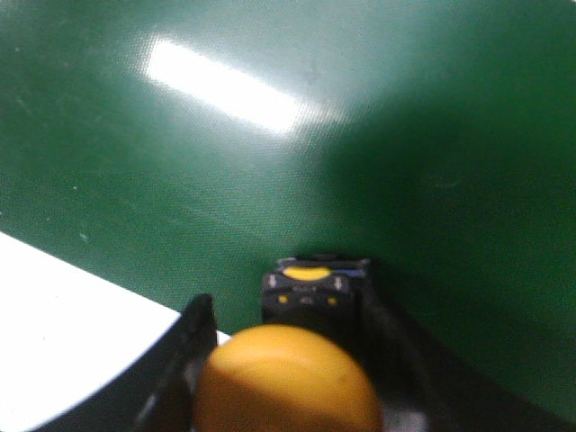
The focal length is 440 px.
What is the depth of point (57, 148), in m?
0.17
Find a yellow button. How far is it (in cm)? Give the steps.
Pixel: (301, 274)
Opposite edges: (283, 274), (329, 274)
Apparent size = 329 - 283 = 46 px
True size ≈ 1.3 cm
Depth = focal length · true size / apparent size = 440 · 1.3 / 46 = 12.4 cm
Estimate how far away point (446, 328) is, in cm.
15.3
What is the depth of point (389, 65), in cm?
14.4
